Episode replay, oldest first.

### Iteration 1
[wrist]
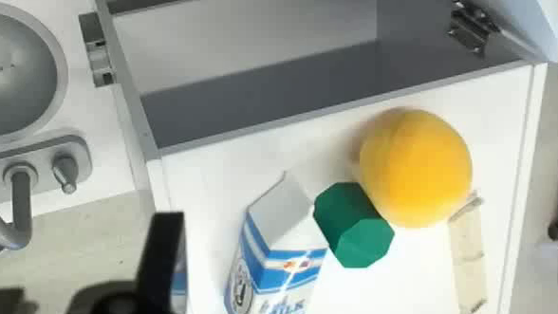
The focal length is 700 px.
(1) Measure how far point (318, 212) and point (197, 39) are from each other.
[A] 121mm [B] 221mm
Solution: B

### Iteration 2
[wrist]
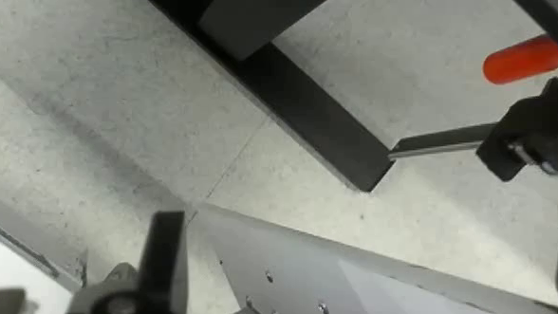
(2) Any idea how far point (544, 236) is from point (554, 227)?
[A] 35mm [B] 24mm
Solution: B
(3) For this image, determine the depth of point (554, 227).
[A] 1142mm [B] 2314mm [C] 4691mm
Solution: A
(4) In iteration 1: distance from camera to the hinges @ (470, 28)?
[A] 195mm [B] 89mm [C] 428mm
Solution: C
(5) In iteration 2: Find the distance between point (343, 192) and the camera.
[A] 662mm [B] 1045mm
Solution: B
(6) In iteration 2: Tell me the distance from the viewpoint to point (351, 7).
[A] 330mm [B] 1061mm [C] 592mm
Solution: B
